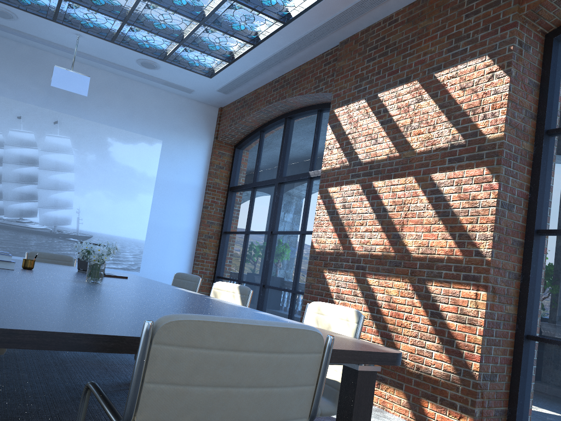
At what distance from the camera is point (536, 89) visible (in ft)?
13.1

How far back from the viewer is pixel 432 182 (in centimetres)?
432

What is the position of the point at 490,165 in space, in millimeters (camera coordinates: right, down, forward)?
(1657, -505, 3829)

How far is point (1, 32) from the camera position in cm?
721

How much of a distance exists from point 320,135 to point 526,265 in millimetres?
3731

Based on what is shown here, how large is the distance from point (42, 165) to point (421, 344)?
6379 mm

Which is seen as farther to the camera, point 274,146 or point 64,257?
point 274,146

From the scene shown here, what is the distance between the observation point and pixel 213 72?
754 cm

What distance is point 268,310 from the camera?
727 cm

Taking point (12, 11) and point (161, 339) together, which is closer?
point (161, 339)

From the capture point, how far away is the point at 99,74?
8.08 m

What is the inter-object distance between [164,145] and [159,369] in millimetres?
7912

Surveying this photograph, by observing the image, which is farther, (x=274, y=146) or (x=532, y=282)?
(x=274, y=146)

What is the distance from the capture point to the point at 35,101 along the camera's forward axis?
7587 mm

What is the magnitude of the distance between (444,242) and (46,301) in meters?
3.17

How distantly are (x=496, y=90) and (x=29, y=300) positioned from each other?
3661mm

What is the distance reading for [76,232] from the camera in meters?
7.89

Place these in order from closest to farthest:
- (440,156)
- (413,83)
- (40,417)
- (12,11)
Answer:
1. (40,417)
2. (440,156)
3. (413,83)
4. (12,11)

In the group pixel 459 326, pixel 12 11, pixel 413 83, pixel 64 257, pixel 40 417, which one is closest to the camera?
pixel 40 417

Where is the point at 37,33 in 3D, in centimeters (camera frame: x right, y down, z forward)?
(-352, -285, 704)

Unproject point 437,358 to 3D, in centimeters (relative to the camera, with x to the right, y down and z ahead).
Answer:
(127, 104, 394)

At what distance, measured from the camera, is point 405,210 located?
4.54 metres

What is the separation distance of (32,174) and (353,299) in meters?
5.53
